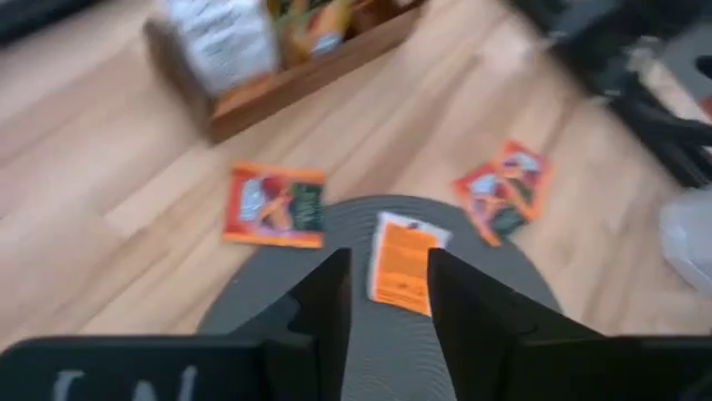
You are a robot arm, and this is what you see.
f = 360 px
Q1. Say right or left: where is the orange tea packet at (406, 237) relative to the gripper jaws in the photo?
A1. Right

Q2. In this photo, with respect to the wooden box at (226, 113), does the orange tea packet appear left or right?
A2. Right

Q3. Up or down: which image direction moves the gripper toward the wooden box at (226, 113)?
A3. Up

